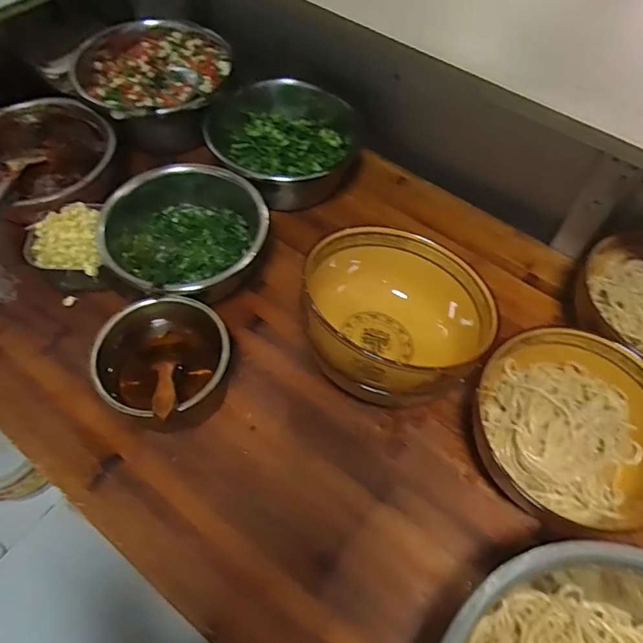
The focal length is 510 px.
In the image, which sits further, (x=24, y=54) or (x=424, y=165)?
(x=24, y=54)

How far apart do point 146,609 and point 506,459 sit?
1115 mm

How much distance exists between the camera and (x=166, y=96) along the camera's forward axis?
2.481ft

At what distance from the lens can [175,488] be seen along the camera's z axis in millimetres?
514

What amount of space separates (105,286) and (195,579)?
13.87 inches

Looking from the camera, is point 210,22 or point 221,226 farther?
point 210,22

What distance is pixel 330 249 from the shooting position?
0.541m

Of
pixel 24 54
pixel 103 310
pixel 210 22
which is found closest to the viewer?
pixel 103 310

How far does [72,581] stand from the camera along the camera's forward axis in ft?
3.998

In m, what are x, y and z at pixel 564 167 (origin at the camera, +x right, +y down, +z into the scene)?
(0.314, -0.200, 0.663)

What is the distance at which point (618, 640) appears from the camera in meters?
0.435

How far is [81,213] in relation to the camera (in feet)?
2.096

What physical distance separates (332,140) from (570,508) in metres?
0.563

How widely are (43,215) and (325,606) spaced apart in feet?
1.840

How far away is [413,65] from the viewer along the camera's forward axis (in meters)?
0.712

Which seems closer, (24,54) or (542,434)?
(542,434)

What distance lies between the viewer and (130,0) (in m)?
0.960

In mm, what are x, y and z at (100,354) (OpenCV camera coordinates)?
(-225, 34, 521)

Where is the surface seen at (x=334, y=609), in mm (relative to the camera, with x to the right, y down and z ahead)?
(12, 265, 470)

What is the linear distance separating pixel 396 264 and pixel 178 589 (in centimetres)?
39.5

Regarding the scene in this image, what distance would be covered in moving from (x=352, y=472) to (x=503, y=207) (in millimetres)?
454

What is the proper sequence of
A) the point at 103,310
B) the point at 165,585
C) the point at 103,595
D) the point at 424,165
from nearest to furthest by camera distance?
the point at 165,585 → the point at 103,310 → the point at 424,165 → the point at 103,595

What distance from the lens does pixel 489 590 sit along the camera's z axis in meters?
0.406
